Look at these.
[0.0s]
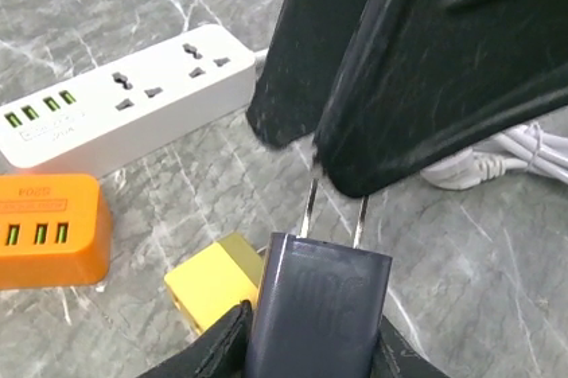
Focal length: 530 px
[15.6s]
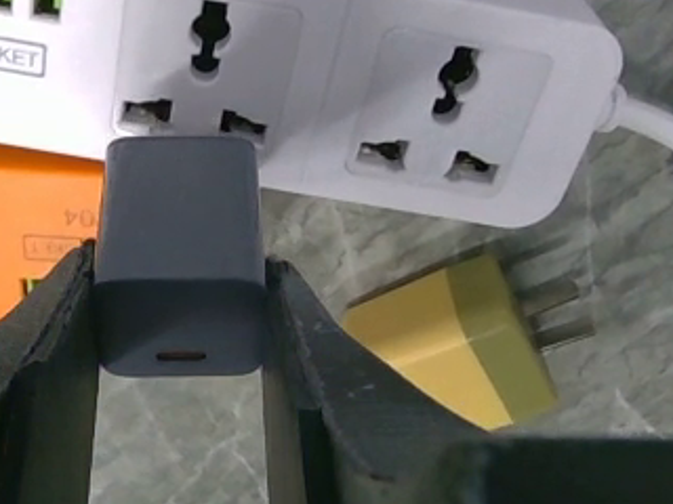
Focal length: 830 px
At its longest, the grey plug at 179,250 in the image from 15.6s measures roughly 4 centimeters.
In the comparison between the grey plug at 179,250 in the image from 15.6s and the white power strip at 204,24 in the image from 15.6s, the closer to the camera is the grey plug.
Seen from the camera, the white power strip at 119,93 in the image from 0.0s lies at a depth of 30 centimeters.
